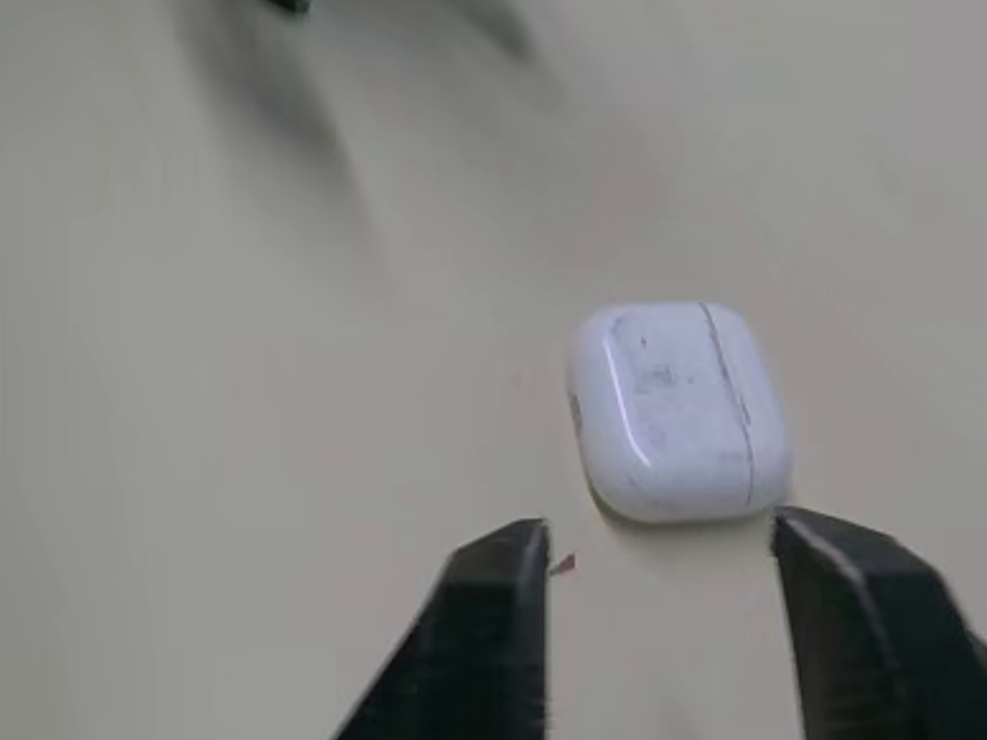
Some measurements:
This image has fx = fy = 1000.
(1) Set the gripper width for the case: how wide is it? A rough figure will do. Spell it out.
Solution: Four centimetres
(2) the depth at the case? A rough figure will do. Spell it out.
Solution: Twenty centimetres
